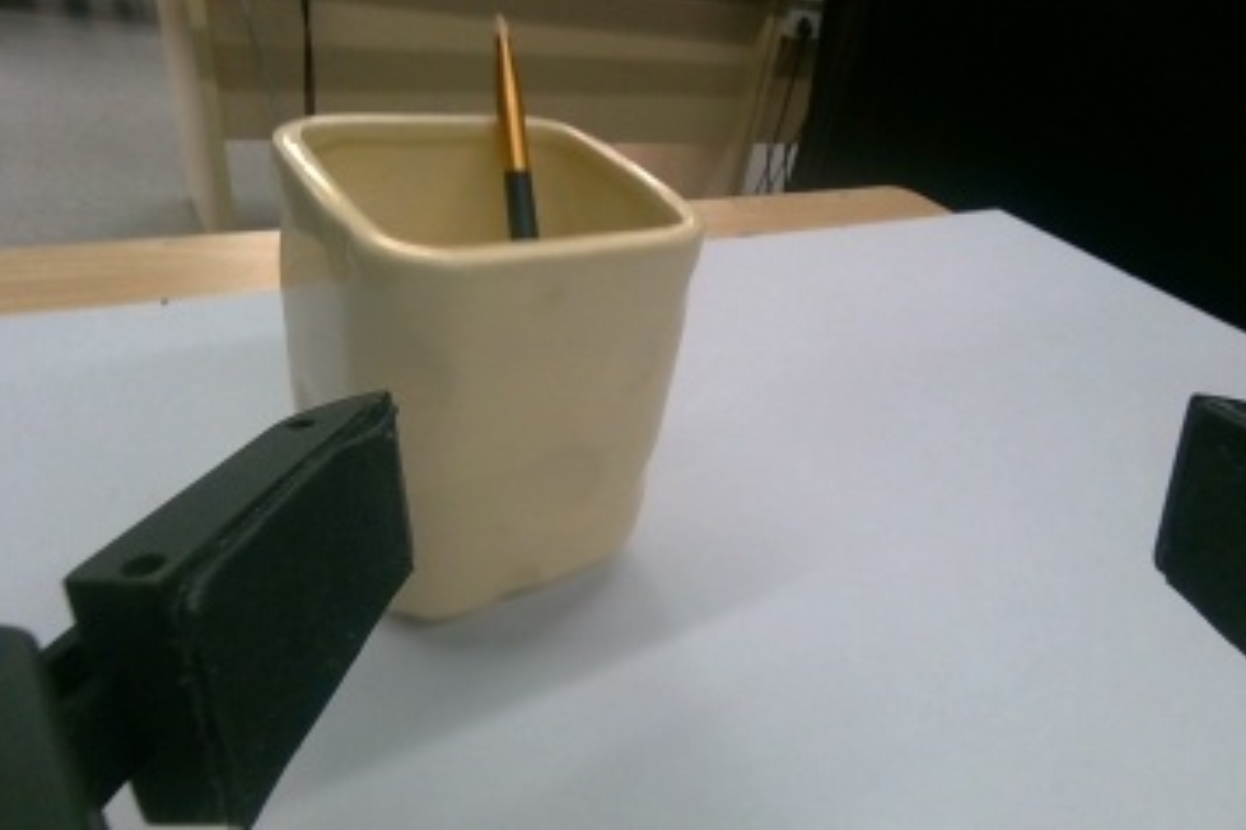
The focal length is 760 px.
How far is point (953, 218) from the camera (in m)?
0.598
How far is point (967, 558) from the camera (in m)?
0.277
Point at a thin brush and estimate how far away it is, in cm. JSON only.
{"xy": [512, 131], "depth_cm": 21.2}
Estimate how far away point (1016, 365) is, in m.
0.412
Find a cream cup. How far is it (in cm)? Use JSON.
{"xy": [488, 358], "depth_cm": 15.7}
